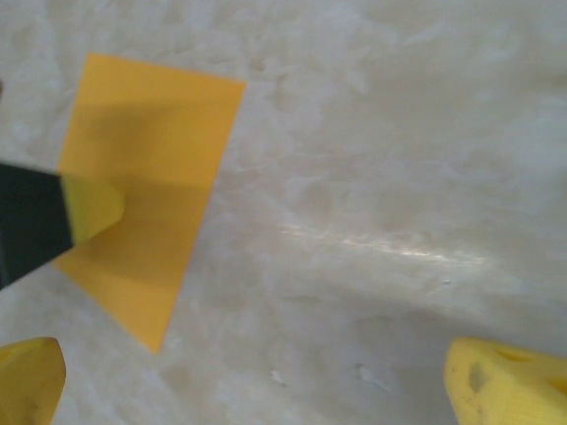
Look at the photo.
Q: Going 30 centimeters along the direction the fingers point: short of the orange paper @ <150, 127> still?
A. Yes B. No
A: B
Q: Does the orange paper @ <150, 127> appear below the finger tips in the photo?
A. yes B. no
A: B
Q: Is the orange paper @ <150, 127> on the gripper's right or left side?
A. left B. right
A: A
